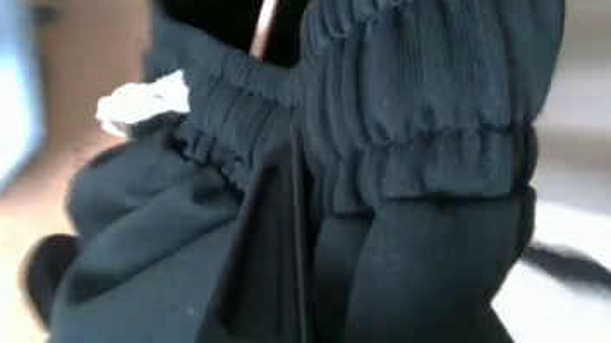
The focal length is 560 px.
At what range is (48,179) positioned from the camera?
1076mm

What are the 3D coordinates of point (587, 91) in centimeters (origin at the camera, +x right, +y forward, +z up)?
(38.1, 75.6, 10.7)

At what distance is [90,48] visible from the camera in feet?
3.519

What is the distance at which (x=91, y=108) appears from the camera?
1093 mm

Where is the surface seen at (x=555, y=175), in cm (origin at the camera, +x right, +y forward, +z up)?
(36.1, 80.7, -0.7)

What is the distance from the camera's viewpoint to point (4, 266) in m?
1.070

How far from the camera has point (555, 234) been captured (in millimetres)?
817

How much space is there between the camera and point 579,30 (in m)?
0.764

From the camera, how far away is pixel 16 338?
3.591 ft

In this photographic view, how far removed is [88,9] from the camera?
1.063 m

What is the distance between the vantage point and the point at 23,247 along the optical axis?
3.536 feet
